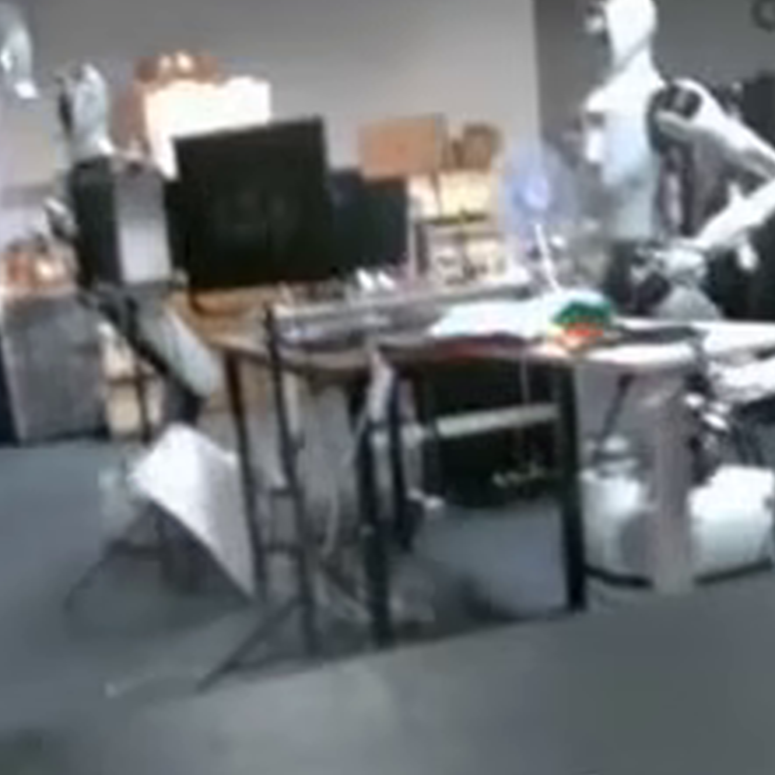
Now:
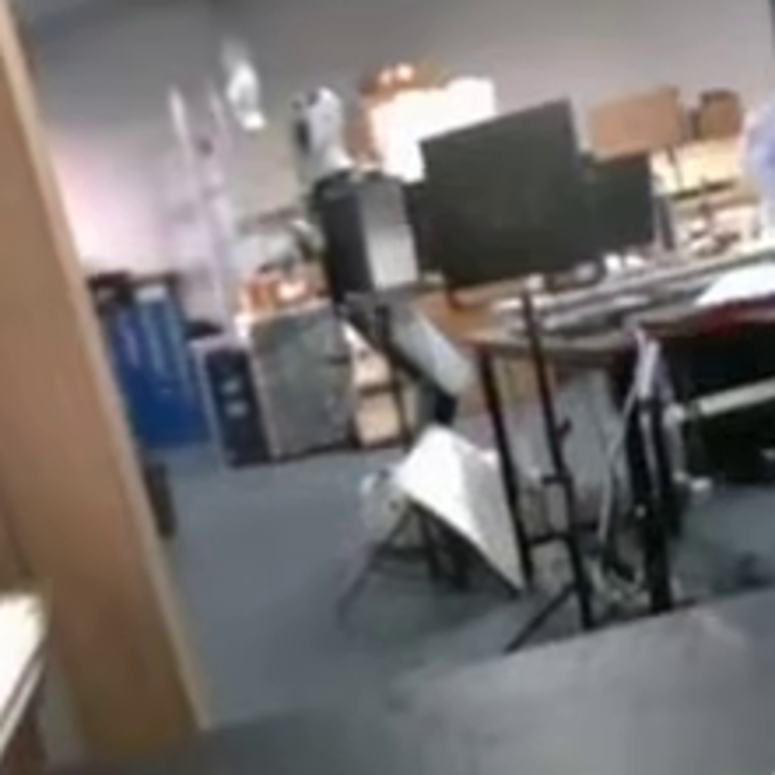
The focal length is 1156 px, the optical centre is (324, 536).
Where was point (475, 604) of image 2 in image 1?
[204, 609]
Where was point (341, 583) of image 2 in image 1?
[72, 579]
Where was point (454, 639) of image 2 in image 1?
[180, 644]
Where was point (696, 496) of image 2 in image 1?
[428, 514]
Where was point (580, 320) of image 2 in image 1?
[324, 335]
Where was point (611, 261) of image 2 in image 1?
[363, 278]
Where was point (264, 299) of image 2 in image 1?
[20, 276]
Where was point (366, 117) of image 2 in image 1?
[141, 102]
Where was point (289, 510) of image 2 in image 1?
[26, 497]
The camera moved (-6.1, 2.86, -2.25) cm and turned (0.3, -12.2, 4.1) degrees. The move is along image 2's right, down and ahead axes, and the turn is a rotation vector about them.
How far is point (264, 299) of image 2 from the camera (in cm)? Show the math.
In image 1: (20, 276)
Lens distortion: small
With the camera's turn undone = (20, 276) rotated by (-0.3, 12.2, -4.1) degrees = (256, 304)
Shift in x = 256 - 264 = -8 px, too small to triangulate
Estimated depth ≈ 666.8 cm
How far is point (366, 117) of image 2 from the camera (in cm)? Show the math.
In image 1: (141, 102)
Lens distortion: small
With the camera's turn undone = (141, 102) rotated by (-0.3, 12.2, -4.1) degrees = (359, 120)
Shift in x = 359 - 366 = -7 px, too small to triangulate
Estimated depth ≈ 661.6 cm
